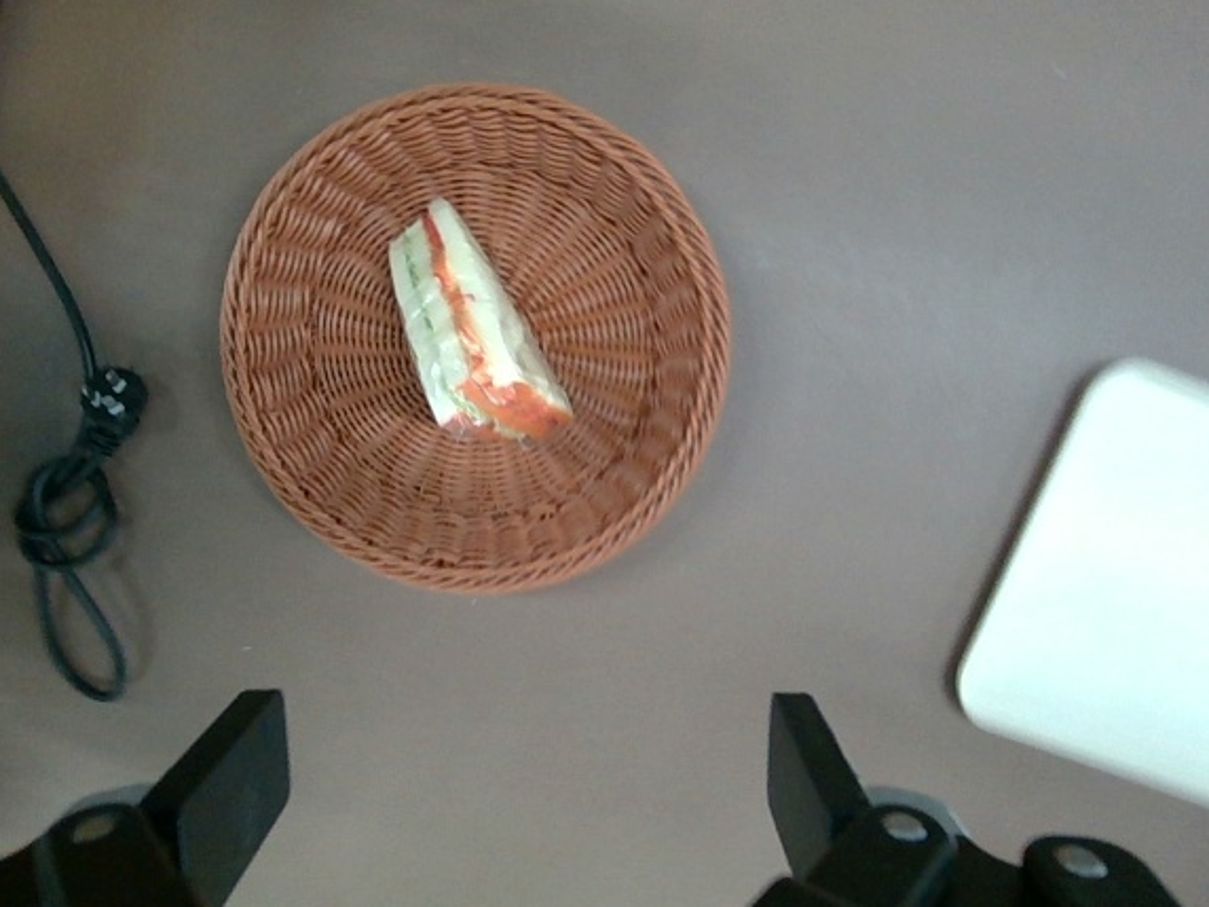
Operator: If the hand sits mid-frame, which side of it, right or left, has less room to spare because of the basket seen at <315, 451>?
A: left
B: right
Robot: A
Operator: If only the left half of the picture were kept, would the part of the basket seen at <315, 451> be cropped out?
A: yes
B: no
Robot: B
